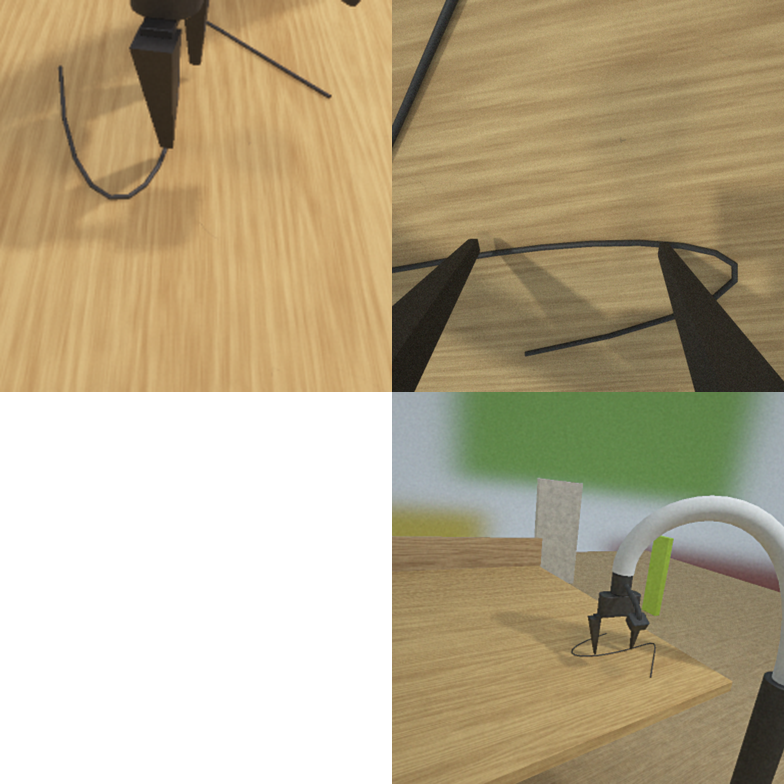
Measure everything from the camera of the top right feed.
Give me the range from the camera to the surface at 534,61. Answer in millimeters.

119 millimeters

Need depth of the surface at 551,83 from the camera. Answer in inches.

4.8 inches

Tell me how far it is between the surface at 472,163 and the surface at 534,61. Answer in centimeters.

6.1 centimeters

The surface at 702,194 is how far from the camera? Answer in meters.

0.147 meters

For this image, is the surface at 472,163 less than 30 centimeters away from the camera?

yes

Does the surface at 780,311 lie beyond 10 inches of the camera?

no

